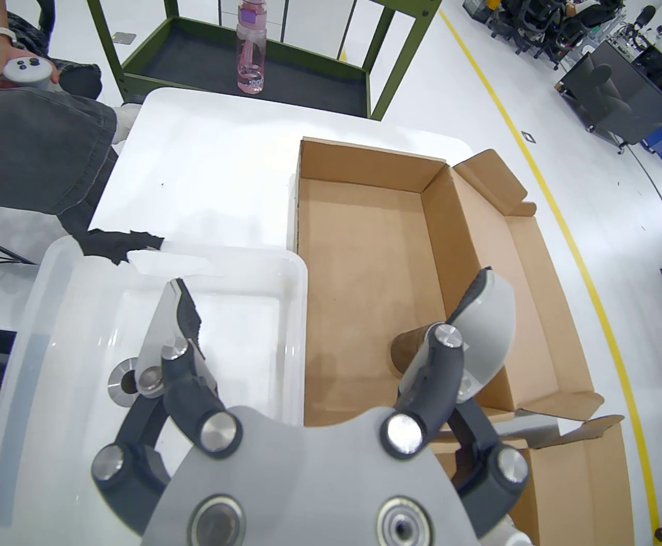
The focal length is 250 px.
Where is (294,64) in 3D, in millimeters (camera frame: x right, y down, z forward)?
(-94, -659, 797)

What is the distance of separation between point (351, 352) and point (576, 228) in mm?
2091

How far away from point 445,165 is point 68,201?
0.627 m

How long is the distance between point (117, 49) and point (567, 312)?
7.167 feet

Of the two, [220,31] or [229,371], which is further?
[220,31]

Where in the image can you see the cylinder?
(409, 351)

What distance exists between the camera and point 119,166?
32.3 cm

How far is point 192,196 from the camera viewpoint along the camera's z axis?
328 mm

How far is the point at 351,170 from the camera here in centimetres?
35.9

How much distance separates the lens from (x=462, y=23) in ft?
8.719

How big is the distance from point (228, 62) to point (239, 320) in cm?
84.9

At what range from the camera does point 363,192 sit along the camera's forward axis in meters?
0.381

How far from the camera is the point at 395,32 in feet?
6.890

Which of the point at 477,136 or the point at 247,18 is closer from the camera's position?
the point at 247,18

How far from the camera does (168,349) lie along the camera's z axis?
82 millimetres

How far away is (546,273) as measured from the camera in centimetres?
41.2

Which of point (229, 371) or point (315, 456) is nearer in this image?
point (315, 456)

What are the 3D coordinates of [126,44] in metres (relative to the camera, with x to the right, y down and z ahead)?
(-1.118, -1.254, 1.294)
